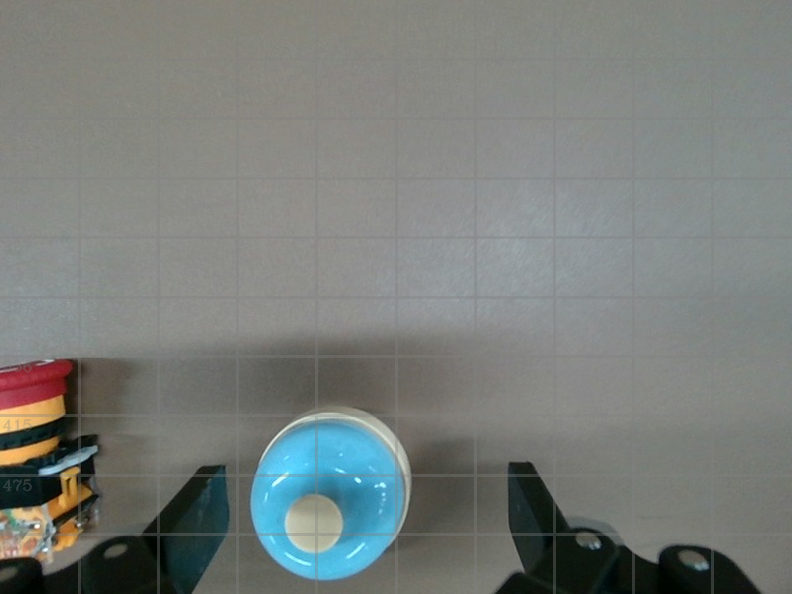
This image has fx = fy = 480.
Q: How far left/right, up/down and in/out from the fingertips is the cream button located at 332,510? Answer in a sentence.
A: To bring the fingertips to the cream button located at 332,510, the gripper must move 1.2 cm to the left, 1.3 cm down and 0.1 cm back.
